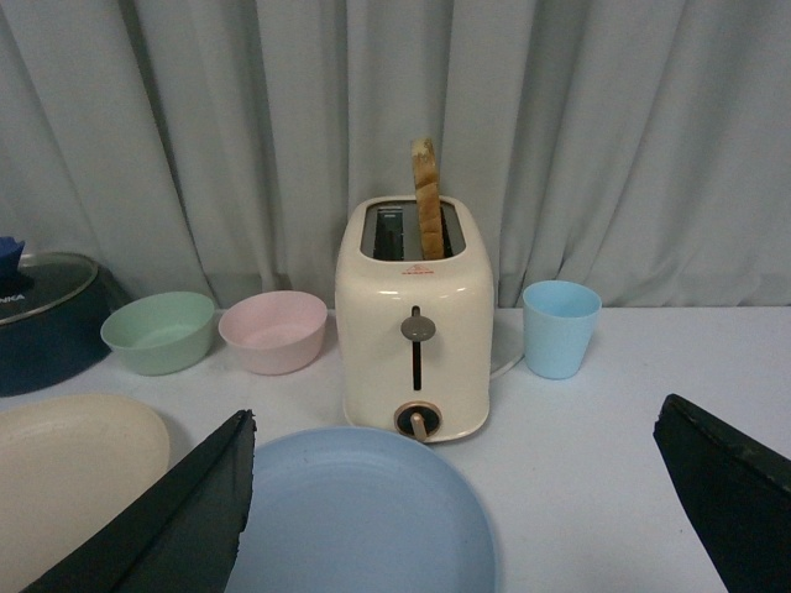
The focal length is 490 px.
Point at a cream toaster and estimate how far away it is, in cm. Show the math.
Pixel: (415, 315)
Edges: (336, 319), (492, 319)
Size in pixels = 492 - 336 = 156 px
True size ~ 12.1 cm
Depth = focal length * true size / size in pixels = 490 * 12.1 / 156 = 38.0 cm
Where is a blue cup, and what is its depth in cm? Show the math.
Pixel: (564, 336)
Edges: (562, 281), (562, 378)
Size in pixels = 378 - 281 = 97 px
True size ~ 10.3 cm
Depth = focal length * true size / size in pixels = 490 * 10.3 / 97 = 52.0 cm
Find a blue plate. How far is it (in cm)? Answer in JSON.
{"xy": [359, 509], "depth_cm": 37.3}
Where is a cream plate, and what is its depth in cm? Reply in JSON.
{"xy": [80, 456], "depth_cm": 42.4}
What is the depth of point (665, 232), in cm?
56.0
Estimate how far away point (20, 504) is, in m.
0.38
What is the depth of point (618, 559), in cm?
34.3
